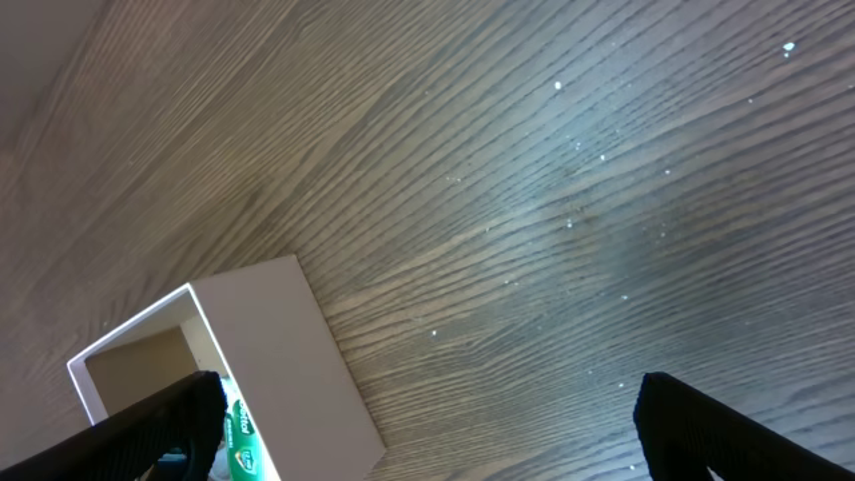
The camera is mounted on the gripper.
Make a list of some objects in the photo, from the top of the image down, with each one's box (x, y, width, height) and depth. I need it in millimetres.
beige cardboard box: [68, 257, 317, 224], 314 mm
green and white packet: [220, 378, 58, 103], 325 mm

